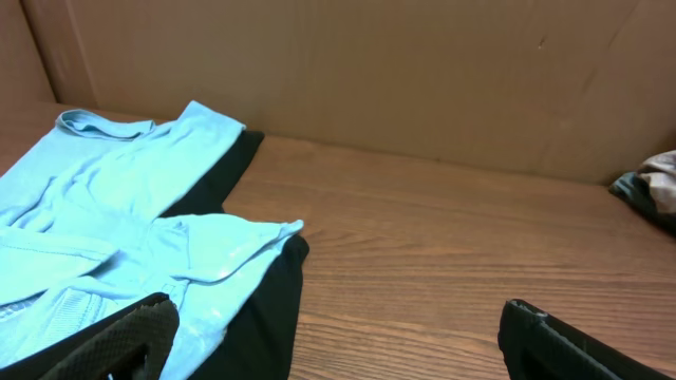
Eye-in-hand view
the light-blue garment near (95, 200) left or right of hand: left
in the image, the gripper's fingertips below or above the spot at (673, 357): above
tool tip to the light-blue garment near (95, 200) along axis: 10 in
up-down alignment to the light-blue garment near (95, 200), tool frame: down by 4 in
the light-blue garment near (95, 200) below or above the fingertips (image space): above
